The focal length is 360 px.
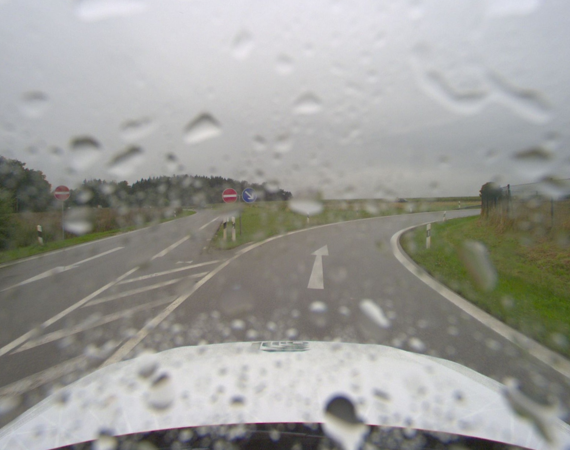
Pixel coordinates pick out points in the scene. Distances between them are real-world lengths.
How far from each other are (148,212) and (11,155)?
31173mm

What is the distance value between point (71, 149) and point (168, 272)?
12.9 metres

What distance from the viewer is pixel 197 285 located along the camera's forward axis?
6.73 metres

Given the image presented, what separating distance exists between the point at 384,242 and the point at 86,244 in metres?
14.5

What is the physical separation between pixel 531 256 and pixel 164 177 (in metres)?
14.5

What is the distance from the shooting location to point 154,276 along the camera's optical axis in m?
7.50

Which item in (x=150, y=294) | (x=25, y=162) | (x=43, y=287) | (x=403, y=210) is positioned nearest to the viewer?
(x=150, y=294)

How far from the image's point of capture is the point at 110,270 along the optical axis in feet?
27.9

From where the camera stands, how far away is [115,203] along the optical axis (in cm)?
1826

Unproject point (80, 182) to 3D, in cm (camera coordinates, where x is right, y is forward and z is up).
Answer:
(-1034, 1751, 214)

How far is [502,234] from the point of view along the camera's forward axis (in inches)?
545

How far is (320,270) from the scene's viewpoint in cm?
844

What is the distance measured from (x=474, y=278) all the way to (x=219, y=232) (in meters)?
12.2

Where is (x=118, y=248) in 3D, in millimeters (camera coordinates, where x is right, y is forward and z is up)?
(-6314, 13235, -869)

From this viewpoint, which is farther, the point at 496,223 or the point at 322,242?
the point at 496,223

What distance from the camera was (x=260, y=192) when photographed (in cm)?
1766

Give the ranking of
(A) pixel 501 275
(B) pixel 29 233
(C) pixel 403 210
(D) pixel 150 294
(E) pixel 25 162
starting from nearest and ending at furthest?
(D) pixel 150 294
(A) pixel 501 275
(E) pixel 25 162
(B) pixel 29 233
(C) pixel 403 210

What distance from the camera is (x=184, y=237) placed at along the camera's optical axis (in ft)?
55.0

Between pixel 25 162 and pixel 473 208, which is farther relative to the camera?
pixel 473 208

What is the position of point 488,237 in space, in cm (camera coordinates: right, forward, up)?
(799, 1428, -47)

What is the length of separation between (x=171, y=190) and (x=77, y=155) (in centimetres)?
522

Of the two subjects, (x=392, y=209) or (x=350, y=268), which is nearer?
(x=350, y=268)

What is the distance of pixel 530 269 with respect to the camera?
895 centimetres
